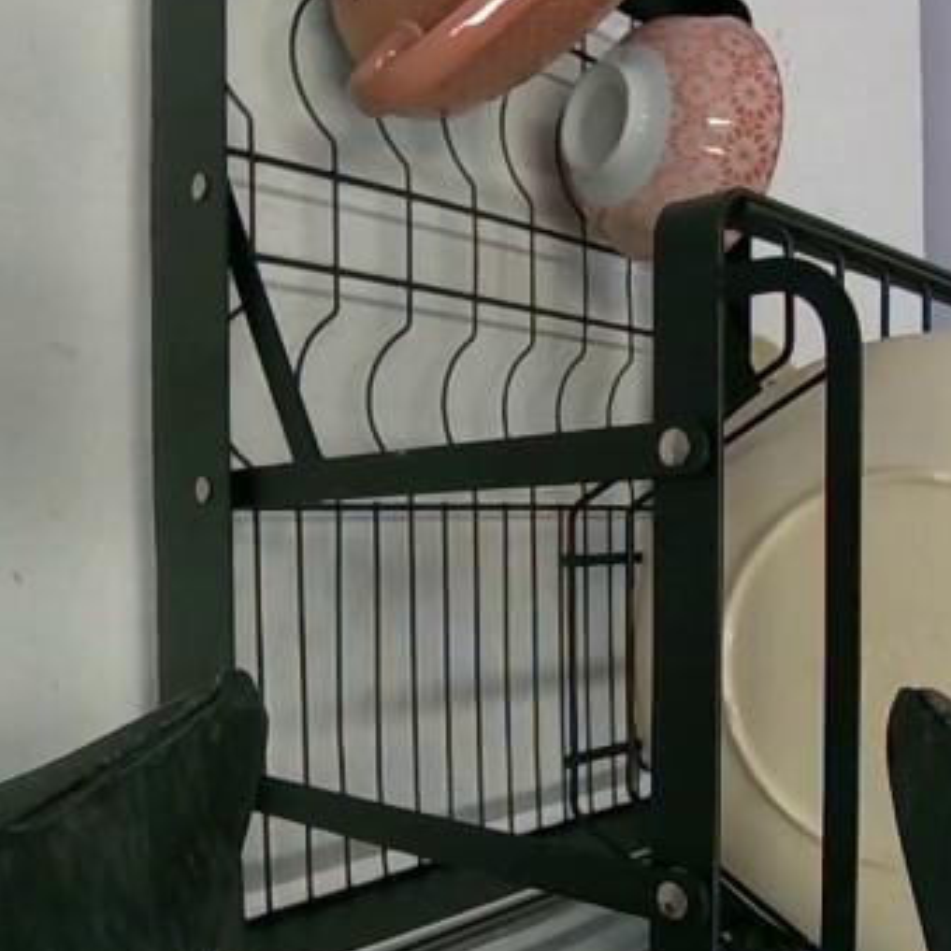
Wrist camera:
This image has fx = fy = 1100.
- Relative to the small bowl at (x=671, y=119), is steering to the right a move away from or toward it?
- toward
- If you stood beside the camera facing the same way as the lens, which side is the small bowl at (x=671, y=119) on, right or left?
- right
